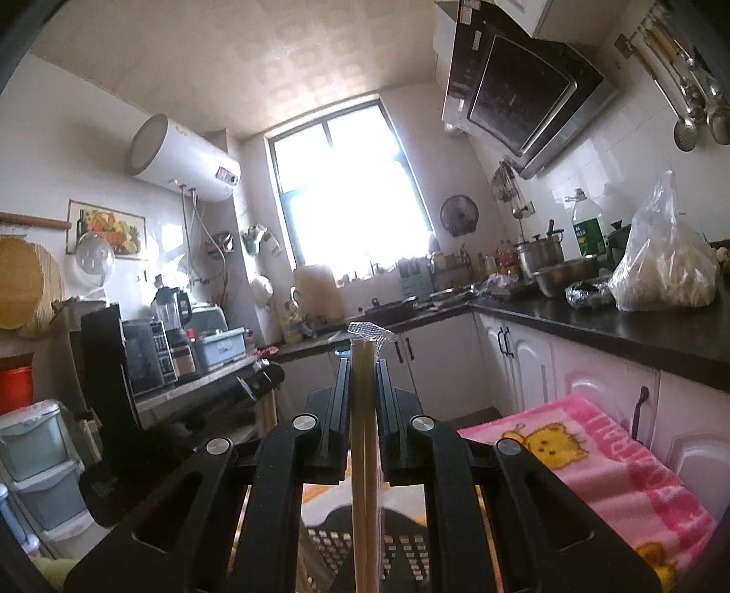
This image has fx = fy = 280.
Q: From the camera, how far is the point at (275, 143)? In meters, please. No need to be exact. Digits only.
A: 2.32
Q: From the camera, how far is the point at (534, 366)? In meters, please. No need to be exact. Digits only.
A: 0.76
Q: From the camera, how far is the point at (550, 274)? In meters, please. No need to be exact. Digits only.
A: 0.74
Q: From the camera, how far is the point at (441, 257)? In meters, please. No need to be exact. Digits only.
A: 1.93
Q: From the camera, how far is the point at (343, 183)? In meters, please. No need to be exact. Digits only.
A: 2.20
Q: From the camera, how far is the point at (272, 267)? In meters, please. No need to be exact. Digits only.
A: 2.15
